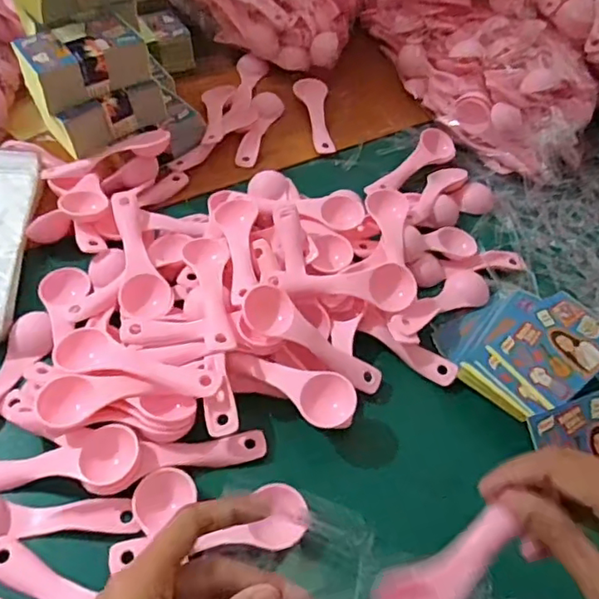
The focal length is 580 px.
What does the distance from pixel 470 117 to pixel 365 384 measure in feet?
1.019

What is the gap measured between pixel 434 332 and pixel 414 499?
0.130m

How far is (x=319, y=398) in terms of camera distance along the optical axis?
37.7 centimetres

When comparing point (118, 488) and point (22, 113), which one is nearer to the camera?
point (118, 488)

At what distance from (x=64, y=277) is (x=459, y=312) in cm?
31.2

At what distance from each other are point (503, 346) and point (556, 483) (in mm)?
160

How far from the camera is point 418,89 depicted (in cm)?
62.9

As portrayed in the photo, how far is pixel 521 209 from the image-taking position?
54.7cm

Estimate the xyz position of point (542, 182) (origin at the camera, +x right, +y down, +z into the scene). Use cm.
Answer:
(23.6, -11.4, 55.7)

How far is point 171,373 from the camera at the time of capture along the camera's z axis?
0.378 m

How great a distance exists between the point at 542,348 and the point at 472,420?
0.071 meters

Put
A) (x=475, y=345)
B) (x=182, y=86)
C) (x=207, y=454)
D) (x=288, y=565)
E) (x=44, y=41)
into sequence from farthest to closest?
(x=182, y=86) > (x=44, y=41) > (x=475, y=345) > (x=207, y=454) > (x=288, y=565)

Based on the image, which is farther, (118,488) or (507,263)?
(507,263)

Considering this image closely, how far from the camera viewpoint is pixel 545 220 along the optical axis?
0.540 metres

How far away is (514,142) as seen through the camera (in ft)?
1.839

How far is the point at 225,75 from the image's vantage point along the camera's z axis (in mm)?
702

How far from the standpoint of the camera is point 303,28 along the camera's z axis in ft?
2.033

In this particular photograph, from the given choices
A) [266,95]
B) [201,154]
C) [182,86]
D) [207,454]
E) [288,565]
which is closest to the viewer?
[288,565]

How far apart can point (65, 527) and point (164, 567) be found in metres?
0.127

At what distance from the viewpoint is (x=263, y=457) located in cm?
38.3

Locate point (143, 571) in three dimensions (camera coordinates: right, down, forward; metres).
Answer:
(-0.065, 0.113, 0.247)

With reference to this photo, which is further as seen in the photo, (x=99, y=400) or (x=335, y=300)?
(x=335, y=300)

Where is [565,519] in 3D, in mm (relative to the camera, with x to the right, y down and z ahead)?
(118, 97, 263)
